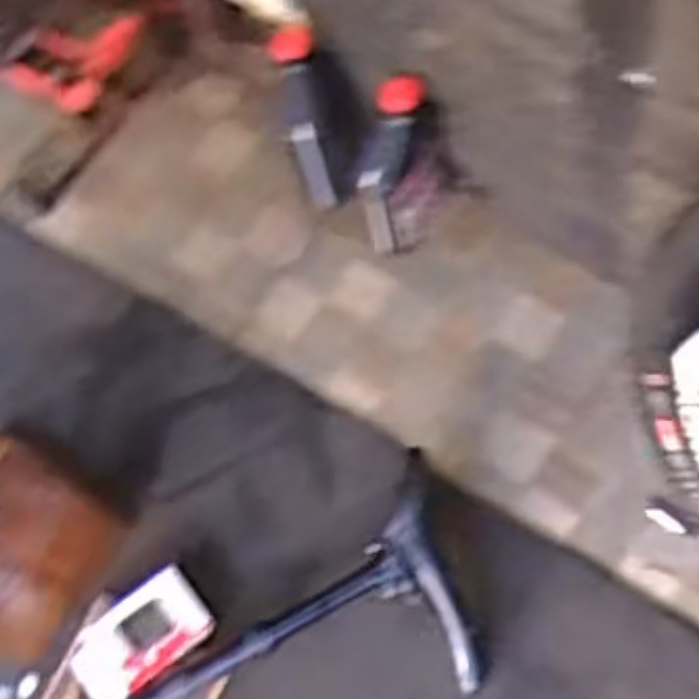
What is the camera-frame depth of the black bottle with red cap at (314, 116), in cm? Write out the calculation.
Opposite edges: (300, 23), (342, 205)
Actual span across the view ≈ 21.6 cm
Span in the image = √((342 - 300)² + (205 - 23)²) = 187 px
Focal length ≈ 1250 px
Distance from the camera = focal length × actual span / span in the image = 1250 × 21.6 / 187 = 144.4 cm
